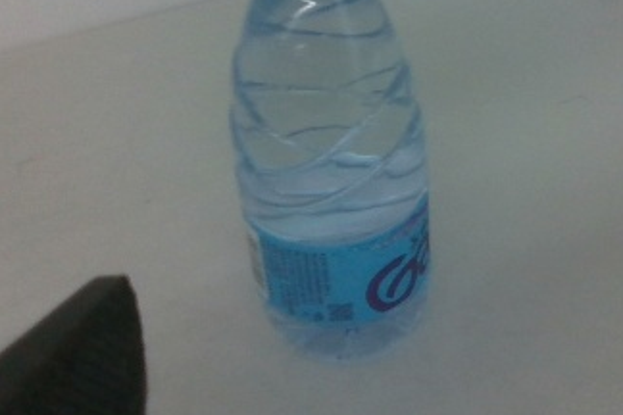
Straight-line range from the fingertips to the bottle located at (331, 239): 16 cm.
